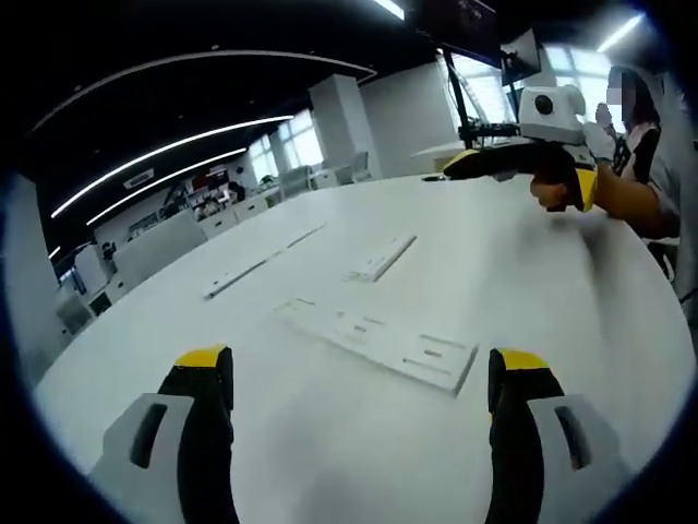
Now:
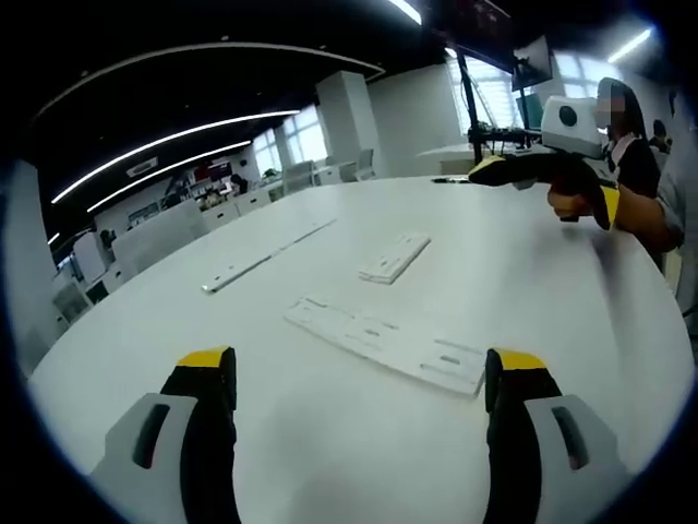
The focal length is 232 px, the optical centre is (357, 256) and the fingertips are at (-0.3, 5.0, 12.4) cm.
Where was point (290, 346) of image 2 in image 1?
[281, 344]
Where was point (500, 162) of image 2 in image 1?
[474, 154]
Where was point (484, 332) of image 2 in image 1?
[467, 326]
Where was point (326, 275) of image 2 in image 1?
[316, 276]
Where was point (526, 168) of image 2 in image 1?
[503, 159]
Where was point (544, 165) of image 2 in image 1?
[523, 155]
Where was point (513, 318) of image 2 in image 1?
[497, 311]
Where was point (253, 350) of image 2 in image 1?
[250, 352]
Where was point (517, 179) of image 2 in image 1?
[494, 171]
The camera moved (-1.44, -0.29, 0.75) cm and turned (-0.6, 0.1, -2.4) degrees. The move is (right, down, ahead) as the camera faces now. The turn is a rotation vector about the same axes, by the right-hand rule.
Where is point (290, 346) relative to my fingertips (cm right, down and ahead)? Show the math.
Same point in image 1: (281, 344)
Lens distortion: too large to triangulate
Estimated depth ≈ 18.0 cm
Right of the camera ≈ -5.7 cm
Down from the camera ≈ 7.6 cm
Offset = (right, down, depth) - fingertips = (-5.7, 7.6, 18.0) - (-0.3, 5.0, 12.4) = (-5.4, 2.6, 5.6) cm
Between the fingers? no
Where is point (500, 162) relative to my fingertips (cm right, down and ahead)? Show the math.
Same point in image 1: (474, 154)
Lens distortion: too large to triangulate
Estimated depth ≈ 17.9 cm
Right of the camera ≈ 13.8 cm
Down from the camera ≈ -9.1 cm
Offset = (right, down, depth) - fingertips = (13.8, -9.1, 17.9) - (-0.3, 5.0, 12.4) = (14.1, -14.1, 5.5) cm
Between the fingers? no
